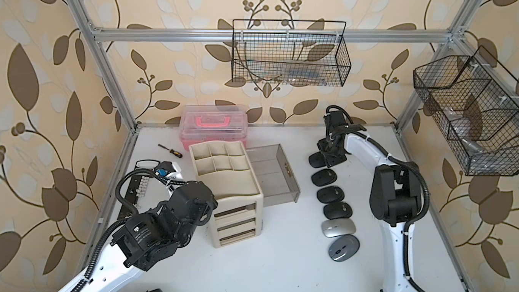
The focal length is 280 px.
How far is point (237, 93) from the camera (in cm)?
114.1
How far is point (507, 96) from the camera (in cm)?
71.4
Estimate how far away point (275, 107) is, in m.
1.20
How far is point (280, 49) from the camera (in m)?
0.96
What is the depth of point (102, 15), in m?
0.92
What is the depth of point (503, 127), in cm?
72.1
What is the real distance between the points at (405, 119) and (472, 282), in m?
0.65
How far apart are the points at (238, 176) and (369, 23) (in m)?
0.67
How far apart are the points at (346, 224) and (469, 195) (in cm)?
38.6
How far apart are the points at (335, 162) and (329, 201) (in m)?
0.14
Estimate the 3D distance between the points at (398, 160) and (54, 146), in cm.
89.3
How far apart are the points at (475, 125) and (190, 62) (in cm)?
93.0
